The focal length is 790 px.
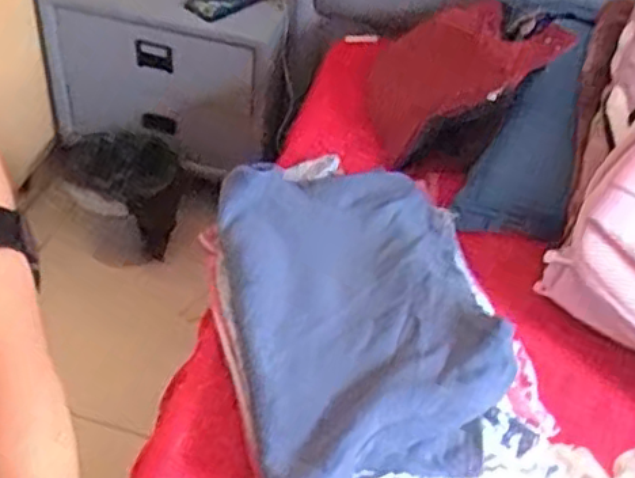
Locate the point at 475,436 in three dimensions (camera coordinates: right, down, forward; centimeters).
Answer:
(15.9, 19.8, 80.4)

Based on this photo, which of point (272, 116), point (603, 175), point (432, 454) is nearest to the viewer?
point (432, 454)

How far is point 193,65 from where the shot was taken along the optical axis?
4.860 feet

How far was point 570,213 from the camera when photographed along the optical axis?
1.04m

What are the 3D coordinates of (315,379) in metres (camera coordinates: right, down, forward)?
(-0.002, 0.151, 0.858)

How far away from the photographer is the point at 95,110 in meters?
1.53

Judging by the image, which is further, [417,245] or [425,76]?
[425,76]

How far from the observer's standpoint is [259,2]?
56.37 inches

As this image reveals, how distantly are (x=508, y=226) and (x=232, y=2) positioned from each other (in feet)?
2.25

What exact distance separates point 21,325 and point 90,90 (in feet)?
4.22

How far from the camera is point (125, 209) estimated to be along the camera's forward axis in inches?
61.17

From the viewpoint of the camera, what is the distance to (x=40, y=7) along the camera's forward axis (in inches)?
56.55

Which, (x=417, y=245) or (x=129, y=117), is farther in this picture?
(x=129, y=117)

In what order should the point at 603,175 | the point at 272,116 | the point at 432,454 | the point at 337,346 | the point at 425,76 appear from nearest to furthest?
1. the point at 432,454
2. the point at 337,346
3. the point at 603,175
4. the point at 425,76
5. the point at 272,116

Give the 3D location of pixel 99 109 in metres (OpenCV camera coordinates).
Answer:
(-0.427, -0.254, 1.531)

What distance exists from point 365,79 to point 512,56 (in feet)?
1.04

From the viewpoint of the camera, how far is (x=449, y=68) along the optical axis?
129.8 centimetres

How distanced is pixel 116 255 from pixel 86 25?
45.6 centimetres

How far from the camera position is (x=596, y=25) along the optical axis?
1.24 meters

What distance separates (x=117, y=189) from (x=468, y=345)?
3.063ft

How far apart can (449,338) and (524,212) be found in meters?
0.32

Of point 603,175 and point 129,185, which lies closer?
point 603,175

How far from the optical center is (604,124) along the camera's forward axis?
1.02 m
